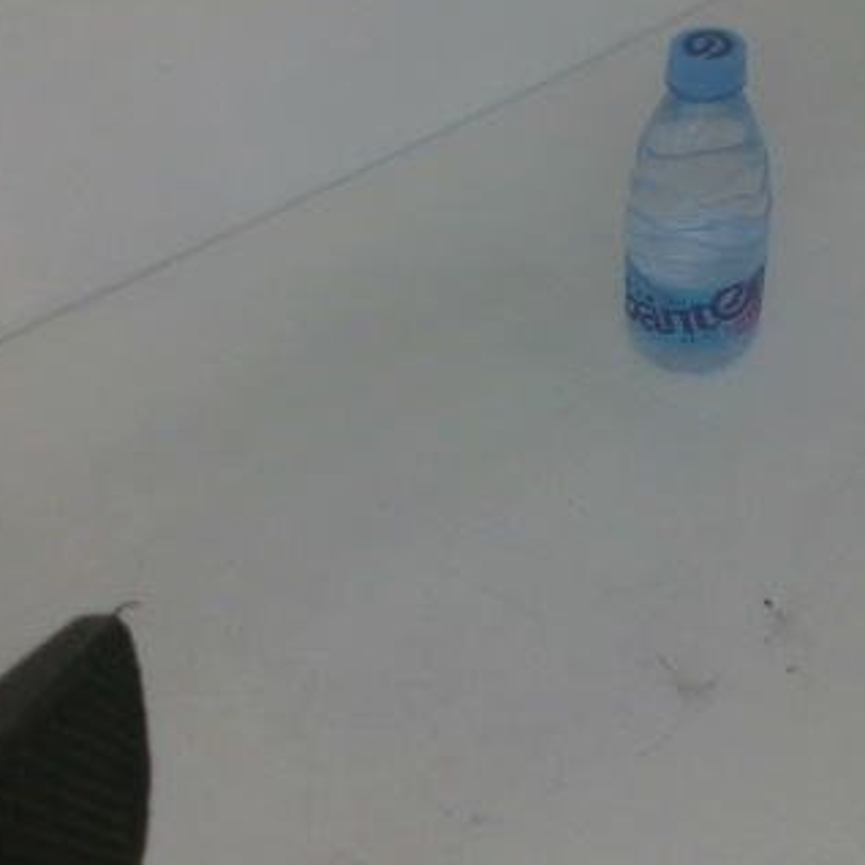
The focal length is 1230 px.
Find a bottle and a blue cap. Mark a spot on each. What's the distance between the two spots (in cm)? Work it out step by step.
Bottle: pixel (703, 172), depth ≈ 50.6 cm
Blue cap: pixel (708, 50), depth ≈ 48.2 cm
Offset in the image plane ≈ 4.4 cm
Depth offset = 50.6 − 48.2 = 2.4 cm
Straight-line distance = √(offset in the image plane² + depth offset²) = √(4.4² + 2.4²) = 5.0 cm
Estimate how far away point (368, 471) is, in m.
0.568
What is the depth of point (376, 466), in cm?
56.8
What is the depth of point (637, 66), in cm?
75.7
